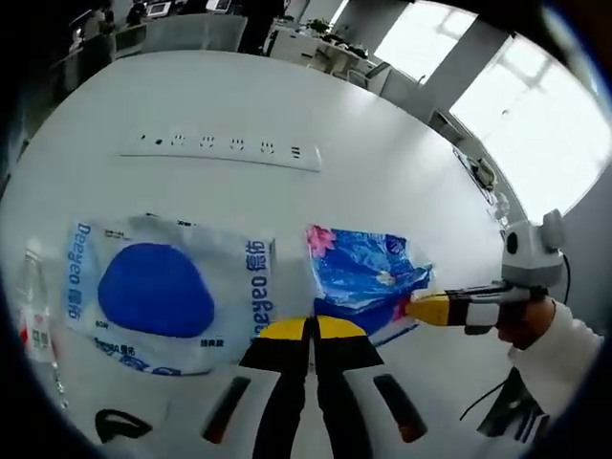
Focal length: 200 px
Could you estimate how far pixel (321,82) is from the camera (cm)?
51.6 centimeters
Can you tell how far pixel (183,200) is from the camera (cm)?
17.3 centimeters
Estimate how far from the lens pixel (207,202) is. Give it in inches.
7.2 inches
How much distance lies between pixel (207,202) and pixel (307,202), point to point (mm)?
112 millimeters
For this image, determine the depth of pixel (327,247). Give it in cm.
17.1 centimeters
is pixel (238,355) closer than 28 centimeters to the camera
yes
